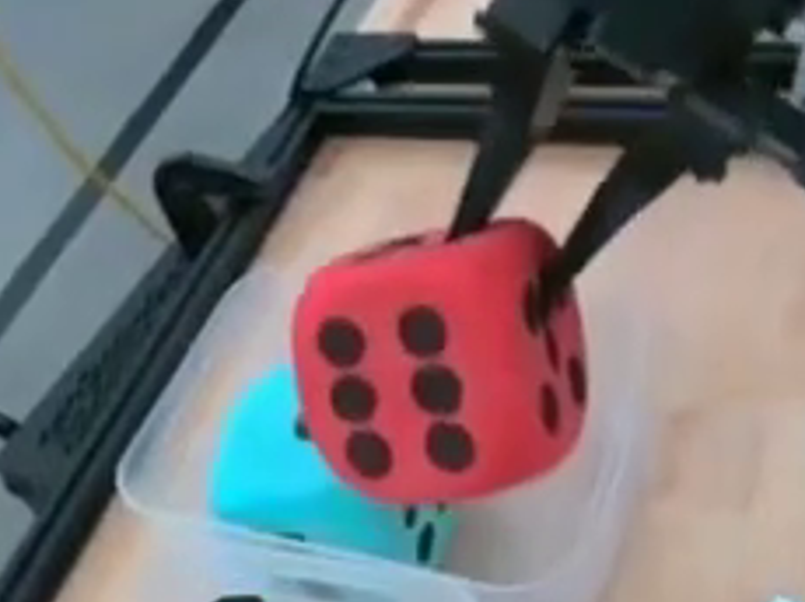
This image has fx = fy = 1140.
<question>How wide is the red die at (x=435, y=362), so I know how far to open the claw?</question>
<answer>9.4 cm.</answer>
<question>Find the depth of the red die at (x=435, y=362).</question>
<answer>34.4 cm.</answer>
